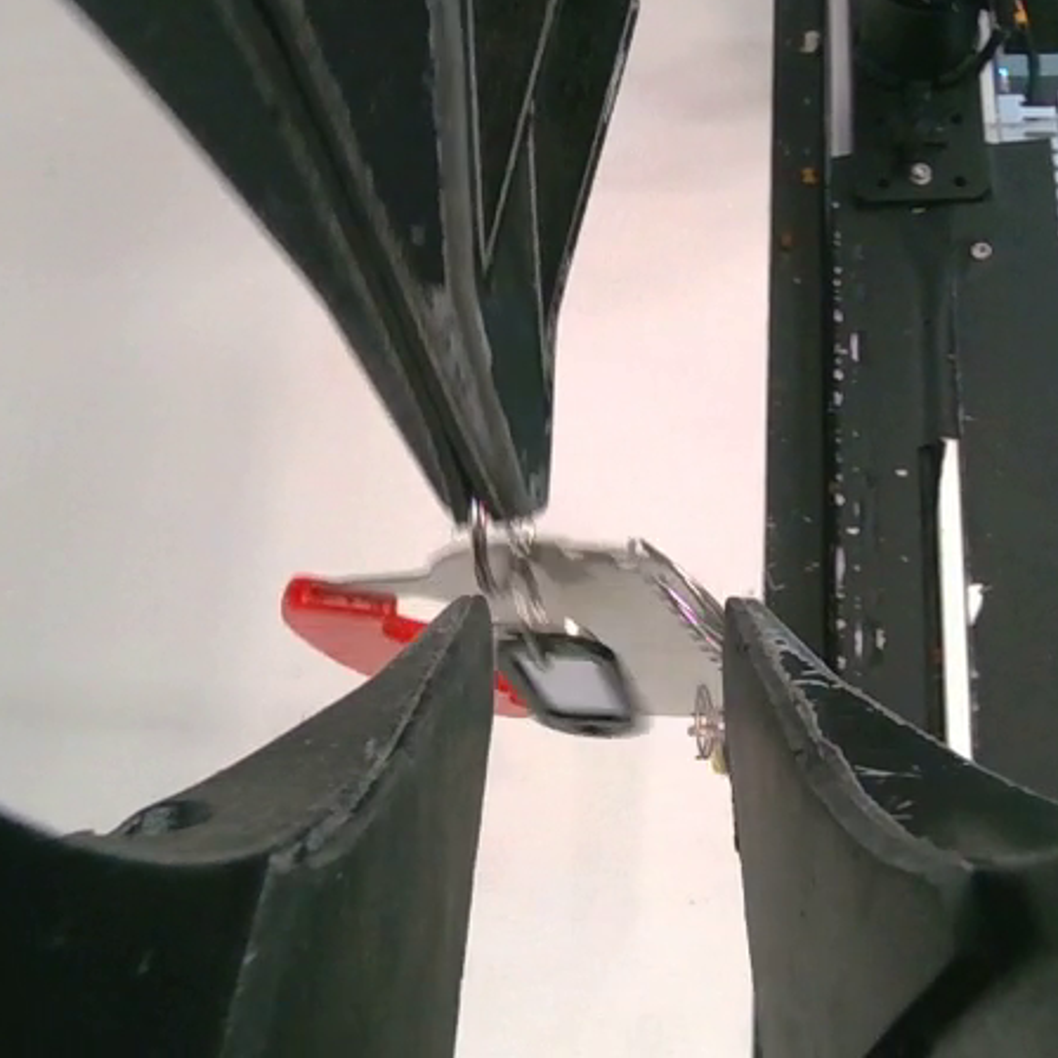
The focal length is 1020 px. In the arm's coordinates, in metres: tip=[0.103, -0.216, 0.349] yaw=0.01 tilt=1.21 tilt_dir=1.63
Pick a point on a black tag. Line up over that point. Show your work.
Black tag: at (572, 681)
Spot straight below the gripper: (610, 621)
Error right in the picture ≈ -0.007 m
Error up in the picture ≈ -0.007 m
Picture right, in the arm's axes = (cos(yaw), sin(yaw)) = (cos(0.01), sin(0.01)) = (1.000, 0.010)
Picture up, in the arm's axes = (-sin(yaw), cos(yaw)) = (-0.010, 1.000)
Move = error right × picture right + error up × picture up = -0.007 × (1.000, 0.010) + (-0.007) × (-0.010, 1.000) = (-0.007, -0.007) m
New position = tip + move = (0.103, -0.216) + (-0.007, -0.007) = (0.096, -0.223) m
Distance to move = √((-0.007)² + (-0.007)²) = 0.010 m
Lined up to begin with (within 0.02 m)? 0.010 < 0.02, so yes
